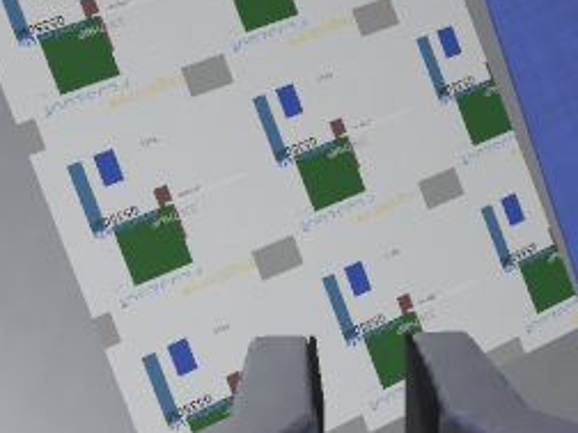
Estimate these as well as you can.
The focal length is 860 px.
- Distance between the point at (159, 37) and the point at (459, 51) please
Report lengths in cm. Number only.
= 14.0
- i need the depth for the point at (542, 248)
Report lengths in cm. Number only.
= 40.9
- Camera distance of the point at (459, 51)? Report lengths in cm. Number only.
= 40.0
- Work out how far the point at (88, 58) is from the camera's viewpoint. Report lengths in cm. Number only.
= 34.9
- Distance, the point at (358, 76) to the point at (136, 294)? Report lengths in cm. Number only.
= 13.7
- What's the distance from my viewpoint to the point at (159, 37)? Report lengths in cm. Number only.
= 35.8
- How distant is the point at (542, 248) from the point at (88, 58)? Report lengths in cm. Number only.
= 22.4
